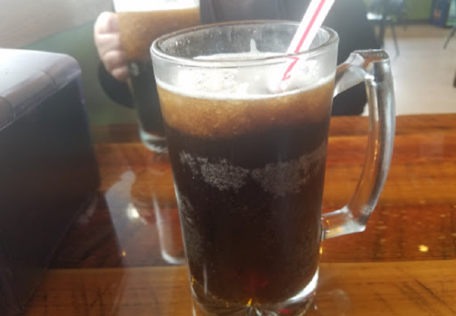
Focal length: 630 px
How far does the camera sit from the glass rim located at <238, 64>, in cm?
29 cm
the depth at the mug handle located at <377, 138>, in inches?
14 in
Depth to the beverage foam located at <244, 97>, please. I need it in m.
0.29 m
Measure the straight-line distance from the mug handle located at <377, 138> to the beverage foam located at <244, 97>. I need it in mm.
97 mm
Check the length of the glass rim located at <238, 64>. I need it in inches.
4 in
